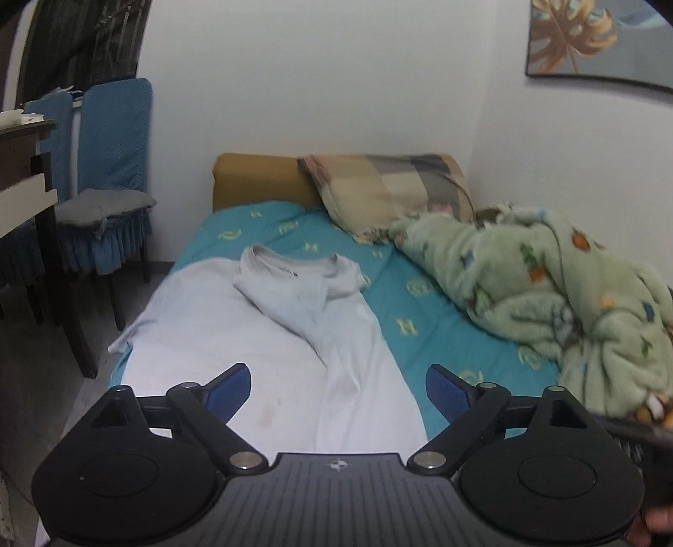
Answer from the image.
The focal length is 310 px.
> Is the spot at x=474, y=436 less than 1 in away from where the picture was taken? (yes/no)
No.
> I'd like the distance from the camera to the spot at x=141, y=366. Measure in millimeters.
I'd estimate 368 mm.
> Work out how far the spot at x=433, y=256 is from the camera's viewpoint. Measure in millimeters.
Roughly 748 mm from the viewpoint.
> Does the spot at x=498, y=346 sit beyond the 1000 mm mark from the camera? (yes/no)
No.
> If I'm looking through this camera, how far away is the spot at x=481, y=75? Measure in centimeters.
109 cm.
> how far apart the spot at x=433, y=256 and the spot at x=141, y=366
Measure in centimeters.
It comes to 66 cm.
